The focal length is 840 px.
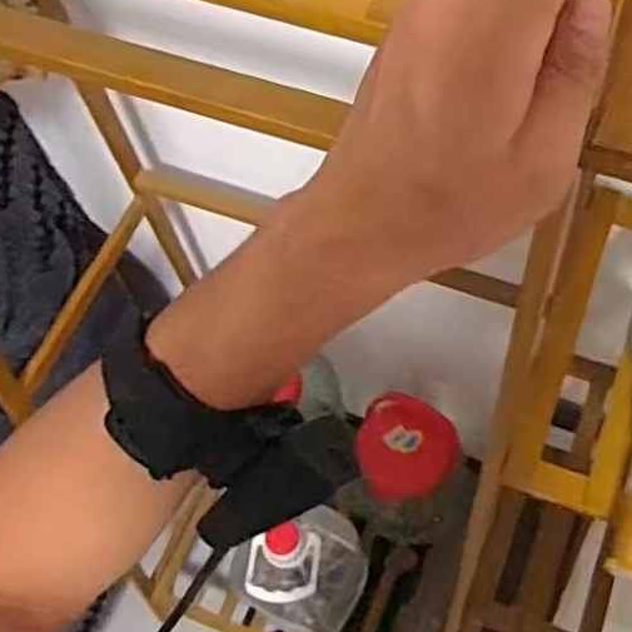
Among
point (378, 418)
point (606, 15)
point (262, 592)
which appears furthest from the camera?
point (378, 418)

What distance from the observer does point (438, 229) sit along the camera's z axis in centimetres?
26.4

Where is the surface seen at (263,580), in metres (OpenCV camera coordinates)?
(-0.065, 0.339, 1.107)

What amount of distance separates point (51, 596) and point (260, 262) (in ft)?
0.585

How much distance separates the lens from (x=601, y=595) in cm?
79.2

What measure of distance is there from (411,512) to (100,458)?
91.1cm

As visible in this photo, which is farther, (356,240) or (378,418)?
(378,418)

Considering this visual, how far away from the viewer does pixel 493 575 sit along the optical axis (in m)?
1.048

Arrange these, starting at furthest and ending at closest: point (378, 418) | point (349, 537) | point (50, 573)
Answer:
point (349, 537), point (378, 418), point (50, 573)

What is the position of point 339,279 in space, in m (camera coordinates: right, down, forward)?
(0.008, -0.012, 0.281)

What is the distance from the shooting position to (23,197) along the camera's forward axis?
112.3 centimetres

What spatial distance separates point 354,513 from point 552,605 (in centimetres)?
48.7

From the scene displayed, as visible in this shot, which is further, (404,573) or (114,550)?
(404,573)

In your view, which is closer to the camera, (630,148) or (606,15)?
(606,15)

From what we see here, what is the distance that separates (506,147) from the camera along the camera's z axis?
24.5 centimetres

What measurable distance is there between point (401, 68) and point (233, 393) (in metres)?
0.132

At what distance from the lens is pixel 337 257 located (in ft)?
0.918

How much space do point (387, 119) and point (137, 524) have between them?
225 millimetres

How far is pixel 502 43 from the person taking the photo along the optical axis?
0.233 m

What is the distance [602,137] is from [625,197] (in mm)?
345

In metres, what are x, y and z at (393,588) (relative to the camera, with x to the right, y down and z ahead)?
(0.128, 0.444, 1.377)

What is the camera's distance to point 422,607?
1.303 m

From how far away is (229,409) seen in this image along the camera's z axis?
31.7 centimetres
